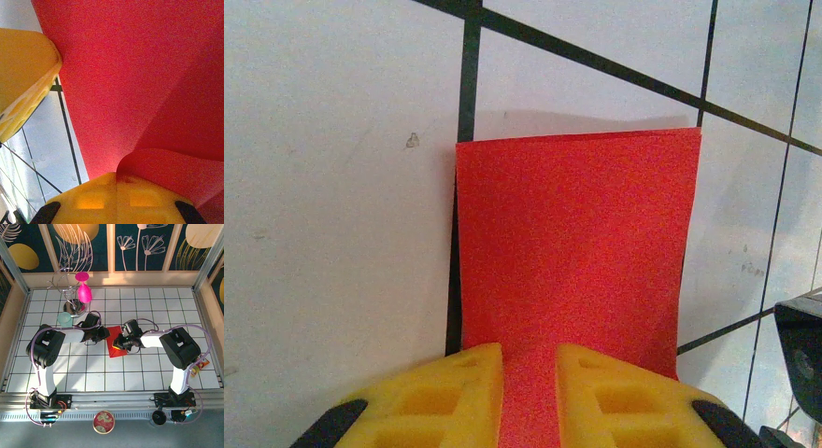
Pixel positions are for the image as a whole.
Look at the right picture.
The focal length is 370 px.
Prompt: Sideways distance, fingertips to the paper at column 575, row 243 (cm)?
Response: Right 1.3 cm

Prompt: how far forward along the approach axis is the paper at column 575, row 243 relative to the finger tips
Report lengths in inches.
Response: Approximately 0.7 in

